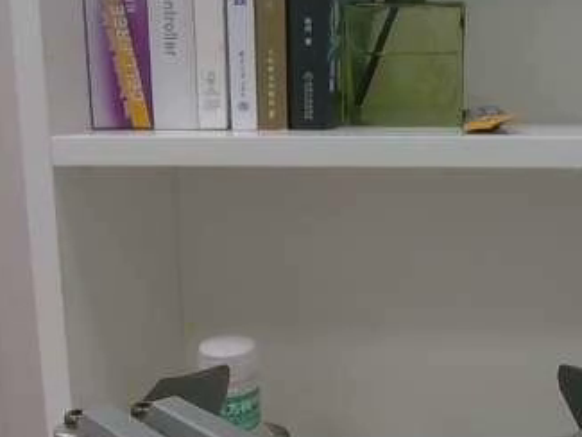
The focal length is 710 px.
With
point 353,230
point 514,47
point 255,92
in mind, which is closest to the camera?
point 255,92

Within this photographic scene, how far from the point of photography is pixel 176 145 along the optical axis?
42.6 centimetres

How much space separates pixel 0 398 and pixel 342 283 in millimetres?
378

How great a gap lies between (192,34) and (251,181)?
21.9 cm

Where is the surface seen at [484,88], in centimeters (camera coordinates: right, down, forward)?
(17.5, -11.7, 62.2)

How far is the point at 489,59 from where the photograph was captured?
61.7cm

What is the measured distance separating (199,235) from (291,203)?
0.307 feet

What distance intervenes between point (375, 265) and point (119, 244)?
0.801 ft

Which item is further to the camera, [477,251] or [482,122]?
[477,251]

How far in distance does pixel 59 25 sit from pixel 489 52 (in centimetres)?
36.3

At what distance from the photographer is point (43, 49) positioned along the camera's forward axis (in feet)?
1.403

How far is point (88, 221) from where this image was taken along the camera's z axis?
0.491m

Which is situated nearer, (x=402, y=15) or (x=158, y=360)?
(x=402, y=15)

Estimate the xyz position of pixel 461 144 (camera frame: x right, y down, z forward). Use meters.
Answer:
(0.099, -0.043, 0.399)

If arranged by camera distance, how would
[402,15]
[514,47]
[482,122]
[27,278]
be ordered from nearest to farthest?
[482,122] < [402,15] < [514,47] < [27,278]

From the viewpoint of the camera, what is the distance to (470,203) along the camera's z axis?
642mm

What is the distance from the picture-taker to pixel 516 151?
39.5cm

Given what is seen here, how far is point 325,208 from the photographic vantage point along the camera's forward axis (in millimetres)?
662

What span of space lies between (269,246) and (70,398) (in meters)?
0.261

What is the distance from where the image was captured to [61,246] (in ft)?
1.479

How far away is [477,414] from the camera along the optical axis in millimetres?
678

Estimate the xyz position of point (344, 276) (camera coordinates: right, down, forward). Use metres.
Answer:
(0.053, 0.056, 0.672)

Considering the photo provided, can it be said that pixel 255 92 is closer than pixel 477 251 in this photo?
Yes
